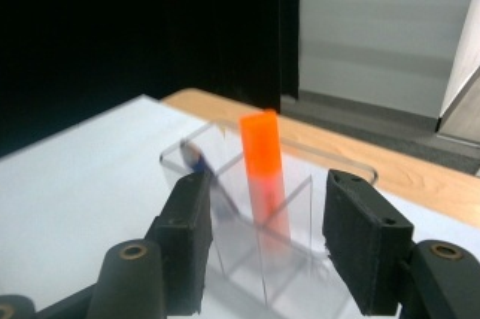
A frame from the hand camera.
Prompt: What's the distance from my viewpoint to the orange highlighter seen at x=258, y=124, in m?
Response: About 0.200 m.

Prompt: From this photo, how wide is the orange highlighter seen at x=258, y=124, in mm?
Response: I'd estimate 22 mm.

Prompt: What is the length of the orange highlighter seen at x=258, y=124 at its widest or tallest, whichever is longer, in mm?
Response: around 85 mm

